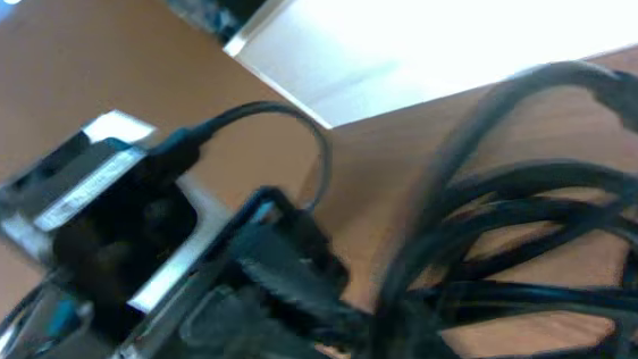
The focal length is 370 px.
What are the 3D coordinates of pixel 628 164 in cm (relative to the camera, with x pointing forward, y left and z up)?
(44.0, -38.3, 1.9)

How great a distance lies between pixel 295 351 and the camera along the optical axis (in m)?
0.12

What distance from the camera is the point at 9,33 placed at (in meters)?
0.79

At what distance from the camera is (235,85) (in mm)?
1024

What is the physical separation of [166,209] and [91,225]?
27mm

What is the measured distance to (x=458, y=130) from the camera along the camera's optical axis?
2.334 feet

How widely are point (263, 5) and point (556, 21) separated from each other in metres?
0.59

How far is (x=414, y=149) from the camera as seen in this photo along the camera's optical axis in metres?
0.79

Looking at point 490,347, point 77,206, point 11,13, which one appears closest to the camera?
point 77,206

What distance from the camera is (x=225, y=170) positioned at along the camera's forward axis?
99.9 cm

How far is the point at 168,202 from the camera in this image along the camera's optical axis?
14.0 cm

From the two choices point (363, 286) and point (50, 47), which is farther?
point (50, 47)

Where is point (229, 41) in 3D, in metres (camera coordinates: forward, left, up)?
(1.035, 0.249, 0.387)

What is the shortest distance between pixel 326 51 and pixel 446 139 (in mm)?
337

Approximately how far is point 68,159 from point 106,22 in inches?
36.54

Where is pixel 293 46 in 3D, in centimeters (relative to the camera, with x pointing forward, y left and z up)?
(86.8, 5.9, 31.5)

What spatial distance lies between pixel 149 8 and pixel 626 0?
96.1 centimetres

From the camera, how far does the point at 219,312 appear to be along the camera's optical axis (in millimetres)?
135

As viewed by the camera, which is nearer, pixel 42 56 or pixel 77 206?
pixel 77 206

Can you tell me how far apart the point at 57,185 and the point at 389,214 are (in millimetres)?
669

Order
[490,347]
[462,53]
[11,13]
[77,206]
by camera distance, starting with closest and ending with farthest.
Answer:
1. [77,206]
2. [490,347]
3. [462,53]
4. [11,13]

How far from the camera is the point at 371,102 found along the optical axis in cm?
95.0
